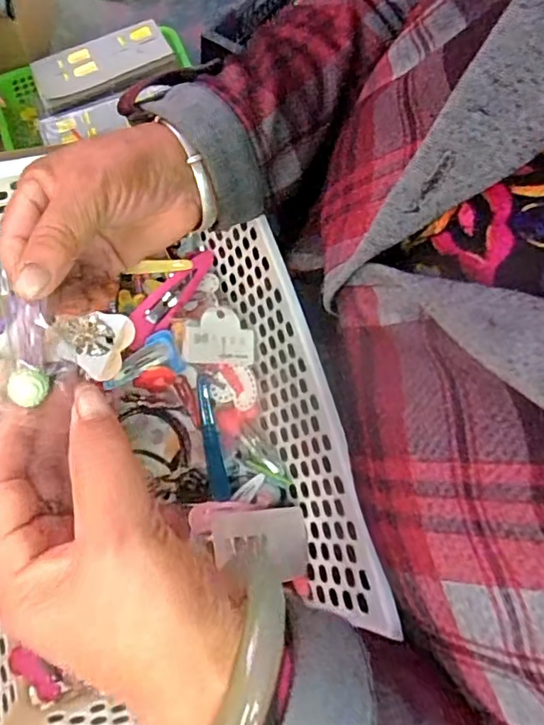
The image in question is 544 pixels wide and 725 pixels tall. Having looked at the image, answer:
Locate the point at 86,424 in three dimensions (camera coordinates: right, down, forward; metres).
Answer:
(-0.069, 0.019, 0.207)

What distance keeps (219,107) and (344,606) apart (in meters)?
0.259

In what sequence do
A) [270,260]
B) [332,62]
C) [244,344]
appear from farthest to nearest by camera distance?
[244,344], [270,260], [332,62]

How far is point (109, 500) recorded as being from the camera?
195 mm

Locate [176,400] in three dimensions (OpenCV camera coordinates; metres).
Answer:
(-0.067, 0.018, 0.378)

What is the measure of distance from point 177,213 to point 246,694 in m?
0.188

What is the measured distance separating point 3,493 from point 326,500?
176 mm

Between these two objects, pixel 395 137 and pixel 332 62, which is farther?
pixel 332 62

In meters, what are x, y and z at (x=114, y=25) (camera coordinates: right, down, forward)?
(-0.298, -0.643, 0.913)

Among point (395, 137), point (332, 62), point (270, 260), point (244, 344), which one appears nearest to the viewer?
point (395, 137)

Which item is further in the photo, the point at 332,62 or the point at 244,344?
the point at 244,344

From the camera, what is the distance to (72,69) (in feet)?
2.414

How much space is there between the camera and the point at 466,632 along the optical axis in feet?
0.747

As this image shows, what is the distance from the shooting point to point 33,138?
2.628 feet

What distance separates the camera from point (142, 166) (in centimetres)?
23.8

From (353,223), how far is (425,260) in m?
0.035

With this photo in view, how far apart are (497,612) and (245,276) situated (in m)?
0.212

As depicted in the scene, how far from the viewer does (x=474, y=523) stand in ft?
0.707

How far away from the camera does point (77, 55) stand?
0.736m

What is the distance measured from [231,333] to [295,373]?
0.050 meters

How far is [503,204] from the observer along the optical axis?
210 mm

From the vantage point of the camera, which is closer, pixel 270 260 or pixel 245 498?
pixel 270 260

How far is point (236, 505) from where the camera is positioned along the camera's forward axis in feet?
1.199
